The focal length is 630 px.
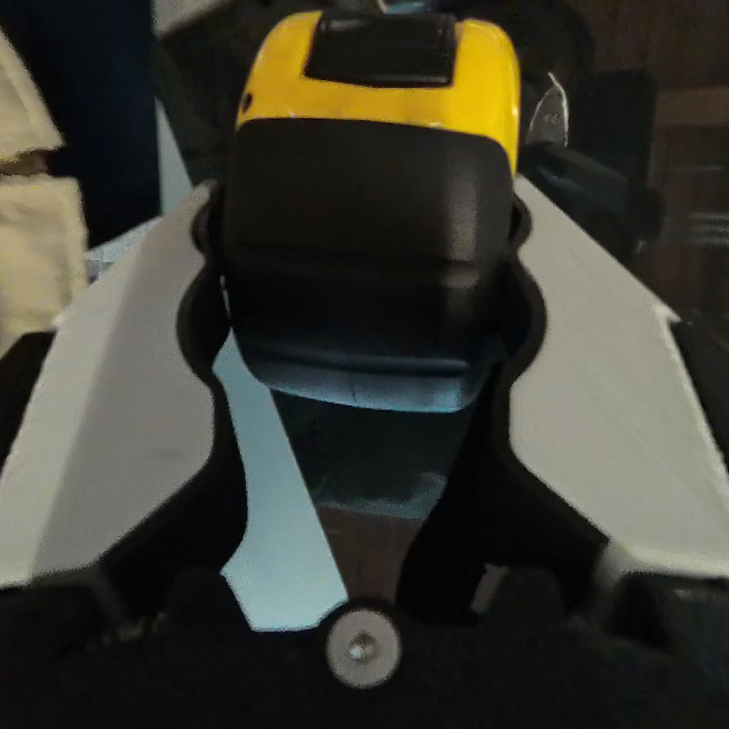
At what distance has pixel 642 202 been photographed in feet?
0.576

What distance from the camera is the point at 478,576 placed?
185 millimetres

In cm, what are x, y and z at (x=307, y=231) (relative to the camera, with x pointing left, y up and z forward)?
(0.9, 2.2, 9.8)

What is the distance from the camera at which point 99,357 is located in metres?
0.087

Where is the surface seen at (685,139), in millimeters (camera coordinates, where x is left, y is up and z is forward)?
(-89, 63, 165)

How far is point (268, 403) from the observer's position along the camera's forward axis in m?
0.250

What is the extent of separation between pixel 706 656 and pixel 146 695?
0.047m

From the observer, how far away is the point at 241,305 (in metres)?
0.106

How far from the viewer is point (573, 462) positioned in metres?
0.074

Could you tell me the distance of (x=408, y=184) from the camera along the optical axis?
95 millimetres

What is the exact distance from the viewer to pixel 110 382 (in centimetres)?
8.4

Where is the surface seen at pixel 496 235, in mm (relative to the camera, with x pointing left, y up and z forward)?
(-21, 21, 98)

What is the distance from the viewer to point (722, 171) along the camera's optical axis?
165 millimetres
